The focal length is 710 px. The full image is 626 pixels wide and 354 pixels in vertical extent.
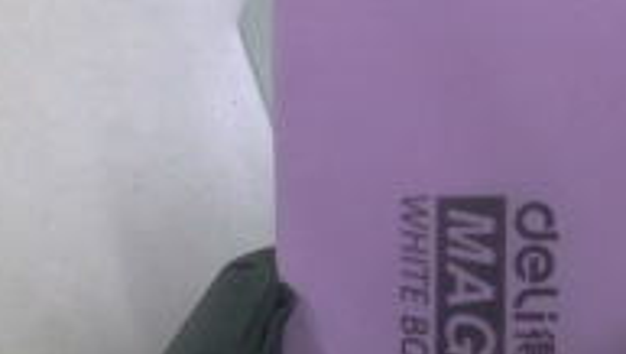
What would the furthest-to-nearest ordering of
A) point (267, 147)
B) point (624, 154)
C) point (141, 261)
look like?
point (267, 147) > point (141, 261) > point (624, 154)

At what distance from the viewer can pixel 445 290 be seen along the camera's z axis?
0.275ft

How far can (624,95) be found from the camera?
7.9cm

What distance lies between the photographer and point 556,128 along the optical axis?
0.081m

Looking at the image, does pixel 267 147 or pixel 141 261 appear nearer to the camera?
pixel 141 261

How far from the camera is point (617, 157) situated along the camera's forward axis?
79 millimetres

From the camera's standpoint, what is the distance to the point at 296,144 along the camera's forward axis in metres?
0.091

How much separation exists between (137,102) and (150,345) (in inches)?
2.55

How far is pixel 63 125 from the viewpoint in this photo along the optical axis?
180 mm

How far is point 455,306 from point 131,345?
0.299 feet

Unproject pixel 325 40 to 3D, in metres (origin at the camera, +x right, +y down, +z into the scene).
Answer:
(0.002, -0.017, 0.090)

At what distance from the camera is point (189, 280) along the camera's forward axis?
0.534 ft

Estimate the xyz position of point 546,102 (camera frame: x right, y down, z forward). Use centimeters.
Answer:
(2.8, -0.9, 8.2)

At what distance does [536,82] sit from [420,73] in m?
0.014

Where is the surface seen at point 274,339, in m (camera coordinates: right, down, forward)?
(-0.004, 0.019, 0.082)

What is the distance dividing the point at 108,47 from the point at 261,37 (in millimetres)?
39

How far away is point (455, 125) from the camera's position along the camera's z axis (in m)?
0.085

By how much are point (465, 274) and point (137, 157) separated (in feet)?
0.372

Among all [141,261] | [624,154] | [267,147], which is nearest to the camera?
[624,154]

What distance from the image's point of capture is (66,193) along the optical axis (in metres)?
0.170

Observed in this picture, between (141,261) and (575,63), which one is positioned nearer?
(575,63)

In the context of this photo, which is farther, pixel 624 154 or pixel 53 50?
pixel 53 50
